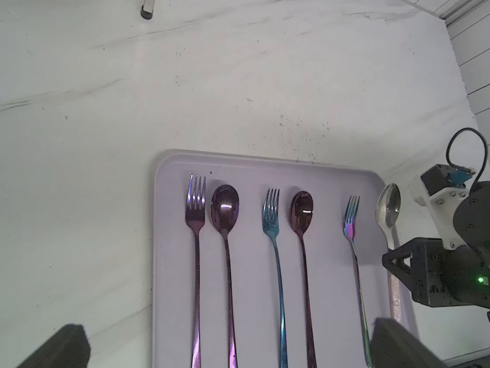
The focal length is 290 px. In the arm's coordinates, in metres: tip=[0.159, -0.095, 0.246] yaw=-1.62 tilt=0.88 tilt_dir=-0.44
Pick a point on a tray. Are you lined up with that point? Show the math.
Tray: pixel (251, 174)
Where the gripper would land if lowered straight down: (115, 291)
Error right in the picture ~ 0.166 m
Error up in the picture ~ 0.134 m
Picture right, in the arm's axes = (cos(yaw), sin(yaw)) = (cos(-1.62), sin(-1.62)) = (-0.049, -0.999)
Picture up, in the arm's axes = (-sin(yaw), cos(yaw)) = (0.999, -0.049)
Move = error right * picture right + error up * picture up = 0.166 * (-0.049, -0.999) + 0.134 * (0.999, -0.049) = (0.126, -0.172) m
New position = tip + move = (0.159, -0.095) + (0.126, -0.172) = (0.285, -0.267) m
Distance to move = sqrt(0.126**2 + (-0.172)**2) = 0.213 m
Lined up (within 0.02 m)? 0.213 >= 0.02, so no
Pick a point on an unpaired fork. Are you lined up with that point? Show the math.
Unpaired fork: pixel (349, 218)
Where the gripper would land if lowered straight down: (115, 291)
Error right in the picture ~ 0.329 m
Error up in the picture ~ 0.087 m
Picture right, in the arm's axes = (cos(yaw), sin(yaw)) = (cos(-1.62), sin(-1.62)) = (-0.049, -0.999)
Picture up, in the arm's axes = (-sin(yaw), cos(yaw)) = (0.999, -0.049)
Move = error right * picture right + error up * picture up = 0.329 * (-0.049, -0.999) + 0.087 * (0.999, -0.049) = (0.071, -0.333) m
New position = tip + move = (0.159, -0.095) + (0.071, -0.333) = (0.230, -0.428) m
Distance to move = sqrt(0.071**2 + (-0.333)**2) = 0.340 m
Lined up (within 0.02 m)? 0.340 >= 0.02, so no
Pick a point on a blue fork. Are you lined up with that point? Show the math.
Blue fork: pixel (271, 201)
Where the gripper would land if lowered straight down: (115, 291)
Error right in the picture ~ 0.192 m
Error up in the picture ~ 0.101 m
Picture right, in the arm's axes = (cos(yaw), sin(yaw)) = (cos(-1.62), sin(-1.62)) = (-0.049, -0.999)
Picture up, in the arm's axes = (-sin(yaw), cos(yaw)) = (0.999, -0.049)
Move = error right * picture right + error up * picture up = 0.192 * (-0.049, -0.999) + 0.101 * (0.999, -0.049) = (0.091, -0.197) m
New position = tip + move = (0.159, -0.095) + (0.091, -0.197) = (0.250, -0.292) m
Distance to move = sqrt(0.091**2 + (-0.197)**2) = 0.217 m
Lined up (within 0.02 m)? 0.217 >= 0.02, so no
